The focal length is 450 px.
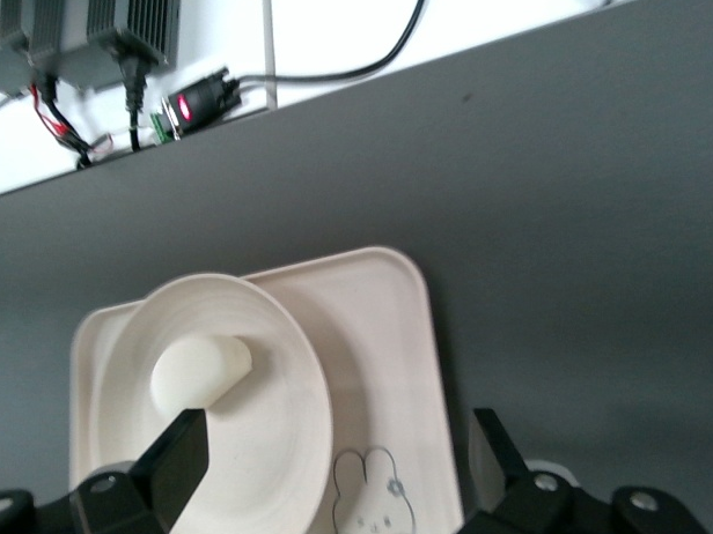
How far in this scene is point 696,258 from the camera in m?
0.232

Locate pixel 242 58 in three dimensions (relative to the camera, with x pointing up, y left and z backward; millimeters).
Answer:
(178, 97, -381)

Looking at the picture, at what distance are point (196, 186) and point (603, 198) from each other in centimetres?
29.7

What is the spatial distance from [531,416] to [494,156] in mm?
157

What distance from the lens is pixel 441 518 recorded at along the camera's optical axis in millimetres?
258

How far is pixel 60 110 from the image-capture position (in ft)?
1.515

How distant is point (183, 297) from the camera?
32.4 cm

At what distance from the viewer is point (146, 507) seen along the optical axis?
0.092 meters

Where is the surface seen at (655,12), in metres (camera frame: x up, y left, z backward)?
(0.147, -0.173, -0.255)

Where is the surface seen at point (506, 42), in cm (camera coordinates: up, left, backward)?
(14.5, -9.7, -28.6)

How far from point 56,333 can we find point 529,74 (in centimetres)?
44.4

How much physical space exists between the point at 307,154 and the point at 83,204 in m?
0.236

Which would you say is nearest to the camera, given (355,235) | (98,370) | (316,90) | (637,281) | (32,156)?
(637,281)

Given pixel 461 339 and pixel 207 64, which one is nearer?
pixel 461 339

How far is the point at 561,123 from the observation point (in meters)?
0.266

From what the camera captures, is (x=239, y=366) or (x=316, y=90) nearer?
(x=239, y=366)

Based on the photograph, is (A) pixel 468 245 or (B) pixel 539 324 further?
(A) pixel 468 245

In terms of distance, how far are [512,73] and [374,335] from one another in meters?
0.189

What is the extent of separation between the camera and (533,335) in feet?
0.843

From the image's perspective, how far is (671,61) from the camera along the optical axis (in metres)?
0.248

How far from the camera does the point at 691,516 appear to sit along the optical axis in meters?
0.091

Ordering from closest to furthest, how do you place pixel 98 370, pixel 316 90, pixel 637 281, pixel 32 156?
pixel 637 281 < pixel 316 90 < pixel 98 370 < pixel 32 156

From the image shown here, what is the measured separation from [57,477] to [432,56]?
0.461 meters
